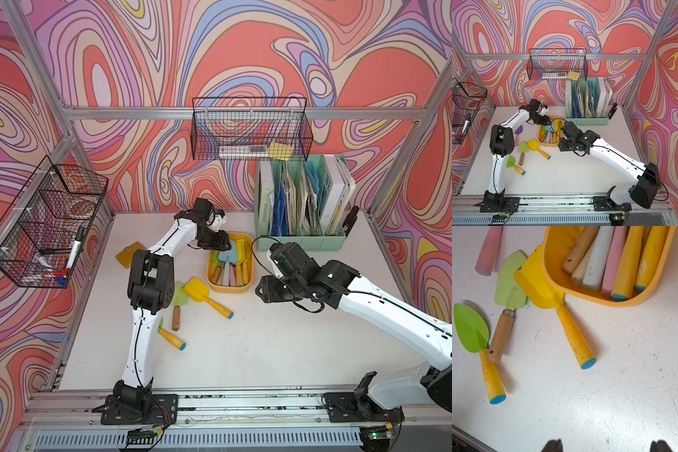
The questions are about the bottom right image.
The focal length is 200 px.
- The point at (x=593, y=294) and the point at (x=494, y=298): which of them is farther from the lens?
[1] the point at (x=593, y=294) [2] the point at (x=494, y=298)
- 2
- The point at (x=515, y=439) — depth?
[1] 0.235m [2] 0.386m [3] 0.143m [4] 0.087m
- 2
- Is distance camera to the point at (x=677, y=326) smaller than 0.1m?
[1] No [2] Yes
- 1
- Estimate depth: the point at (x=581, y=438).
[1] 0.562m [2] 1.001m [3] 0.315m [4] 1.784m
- 3
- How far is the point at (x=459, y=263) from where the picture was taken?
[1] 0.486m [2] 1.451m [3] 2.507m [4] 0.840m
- 1
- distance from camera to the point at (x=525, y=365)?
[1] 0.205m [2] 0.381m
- 2
